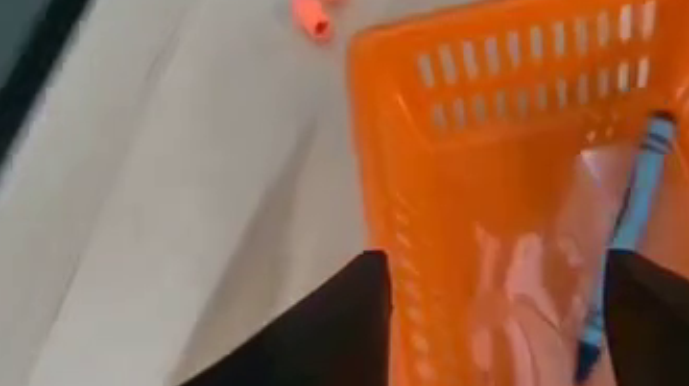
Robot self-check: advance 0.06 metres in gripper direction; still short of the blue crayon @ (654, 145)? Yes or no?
yes
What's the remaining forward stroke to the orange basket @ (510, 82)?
About 0.119 metres along the axis.
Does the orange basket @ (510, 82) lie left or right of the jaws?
Should be right.
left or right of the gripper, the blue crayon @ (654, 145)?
Going by the photo, right.
